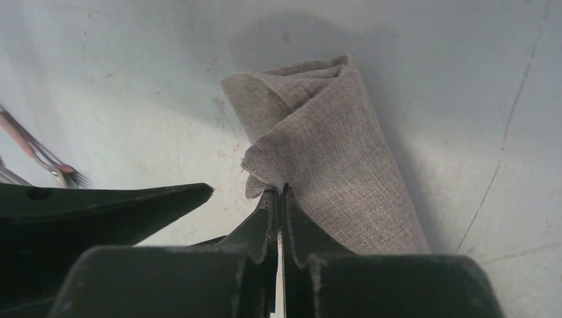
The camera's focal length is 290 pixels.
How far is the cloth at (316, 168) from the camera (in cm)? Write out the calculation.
Real size: about 7.5 cm
Endpoints: (247, 196), (385, 142)
Size in the image = sqrt((385 - 247)^2 + (196 - 142)^2) = 148 px
Distance = focal length * real size / size in the image = 290 * 7.5 / 148 = 14.7 cm
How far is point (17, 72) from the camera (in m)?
0.33
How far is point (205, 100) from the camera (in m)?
0.21
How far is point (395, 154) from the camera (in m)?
0.16
